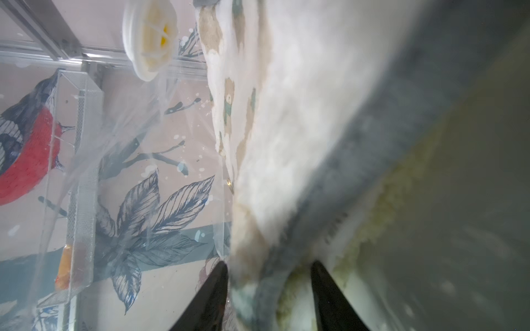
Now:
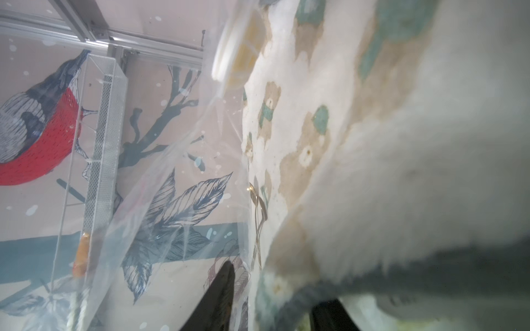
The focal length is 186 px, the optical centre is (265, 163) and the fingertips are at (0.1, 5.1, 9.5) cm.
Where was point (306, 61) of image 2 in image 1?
[242, 51]
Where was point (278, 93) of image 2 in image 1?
[233, 87]
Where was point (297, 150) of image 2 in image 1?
[245, 136]
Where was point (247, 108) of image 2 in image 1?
[214, 108]
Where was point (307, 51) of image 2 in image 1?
[242, 41]
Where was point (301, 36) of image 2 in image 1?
[238, 28]
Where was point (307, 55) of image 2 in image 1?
[242, 45]
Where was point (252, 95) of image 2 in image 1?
[217, 94]
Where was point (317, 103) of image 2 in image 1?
[251, 87]
